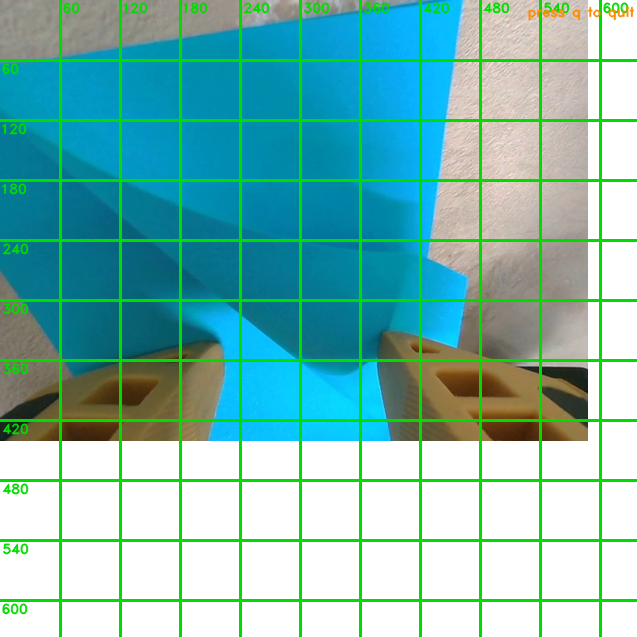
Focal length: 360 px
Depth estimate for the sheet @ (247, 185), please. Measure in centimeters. 7.4
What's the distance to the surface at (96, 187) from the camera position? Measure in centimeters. 6.2
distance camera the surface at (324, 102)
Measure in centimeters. 7.3
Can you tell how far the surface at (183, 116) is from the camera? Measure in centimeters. 6.2
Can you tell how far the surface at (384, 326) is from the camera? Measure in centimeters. 10.2
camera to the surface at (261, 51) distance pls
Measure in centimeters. 6.3
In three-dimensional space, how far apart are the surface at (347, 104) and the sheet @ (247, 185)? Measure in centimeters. 2.7
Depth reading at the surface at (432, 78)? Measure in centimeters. 8.2
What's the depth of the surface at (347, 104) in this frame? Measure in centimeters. 7.5
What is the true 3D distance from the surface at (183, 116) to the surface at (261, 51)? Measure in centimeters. 1.8
